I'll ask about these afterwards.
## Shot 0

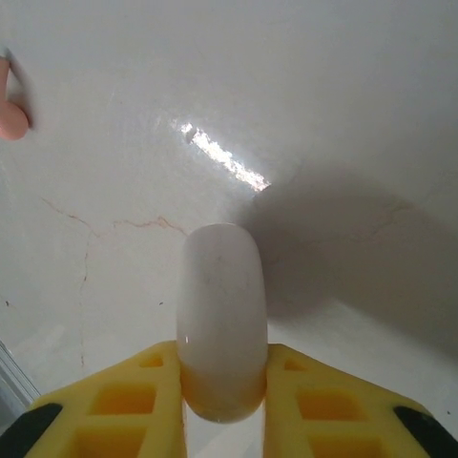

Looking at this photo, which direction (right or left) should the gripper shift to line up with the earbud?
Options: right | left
left
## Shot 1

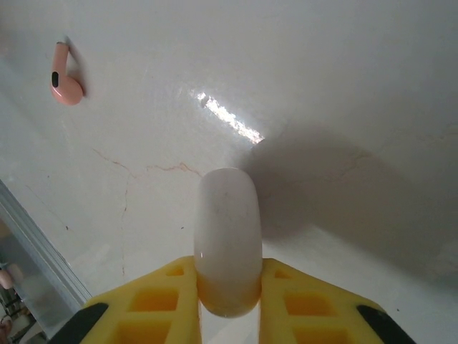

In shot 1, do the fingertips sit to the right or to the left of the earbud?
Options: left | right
right
